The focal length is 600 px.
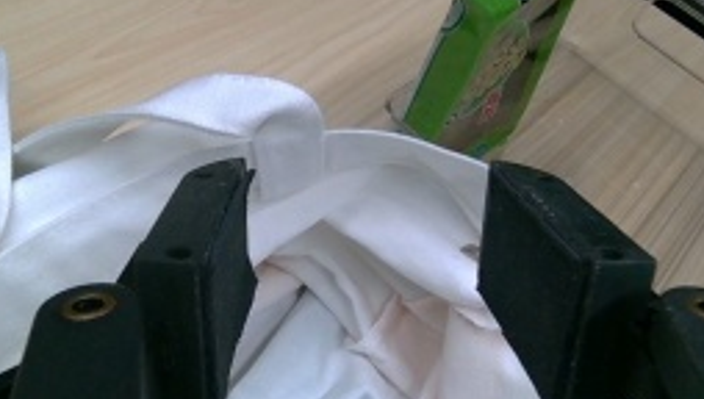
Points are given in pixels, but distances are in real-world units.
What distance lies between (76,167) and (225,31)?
0.199 metres

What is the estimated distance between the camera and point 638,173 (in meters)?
0.395

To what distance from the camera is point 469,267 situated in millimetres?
223

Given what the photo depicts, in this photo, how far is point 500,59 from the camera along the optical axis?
0.265m

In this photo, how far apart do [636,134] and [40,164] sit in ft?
1.215

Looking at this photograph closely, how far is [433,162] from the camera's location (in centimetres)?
20.8

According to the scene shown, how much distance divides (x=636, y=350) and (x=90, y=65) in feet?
1.045

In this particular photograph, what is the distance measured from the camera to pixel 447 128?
280 mm

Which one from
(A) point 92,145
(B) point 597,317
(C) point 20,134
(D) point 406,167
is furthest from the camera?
(C) point 20,134

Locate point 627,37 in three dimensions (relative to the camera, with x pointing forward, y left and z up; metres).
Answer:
(0.485, -0.217, 0.128)

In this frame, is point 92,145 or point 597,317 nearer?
point 597,317

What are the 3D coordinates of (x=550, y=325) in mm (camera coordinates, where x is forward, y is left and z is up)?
(87, -28, -18)

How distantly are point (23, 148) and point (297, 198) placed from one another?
9.4 centimetres

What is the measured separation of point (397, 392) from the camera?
9.89 inches

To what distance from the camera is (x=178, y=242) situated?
0.081 m

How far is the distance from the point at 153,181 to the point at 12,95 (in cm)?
16.3

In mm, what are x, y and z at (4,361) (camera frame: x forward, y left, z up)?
(169, 101, -47)

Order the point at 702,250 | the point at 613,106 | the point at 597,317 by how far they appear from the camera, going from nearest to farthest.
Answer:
the point at 597,317 → the point at 702,250 → the point at 613,106

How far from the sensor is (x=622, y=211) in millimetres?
370

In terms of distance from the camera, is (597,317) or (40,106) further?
(40,106)

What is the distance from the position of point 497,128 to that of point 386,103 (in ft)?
0.235

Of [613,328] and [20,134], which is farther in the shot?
[20,134]

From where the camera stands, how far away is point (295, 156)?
0.664 feet
